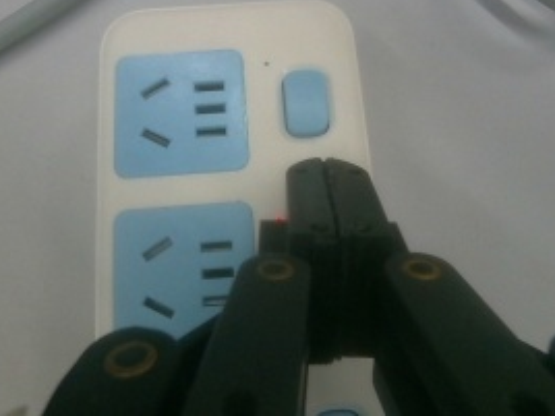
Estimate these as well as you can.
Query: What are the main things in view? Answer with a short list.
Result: Power strip, gripper, pale surface, cable
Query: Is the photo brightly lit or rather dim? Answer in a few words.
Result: Rather dim
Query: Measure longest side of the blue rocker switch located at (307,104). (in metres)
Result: 0.019
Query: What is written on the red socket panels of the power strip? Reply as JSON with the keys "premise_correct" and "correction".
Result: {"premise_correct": false, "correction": "The socket panels are blue, not red, and no writing is visible on them."}
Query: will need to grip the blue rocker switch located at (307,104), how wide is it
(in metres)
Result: 0.012
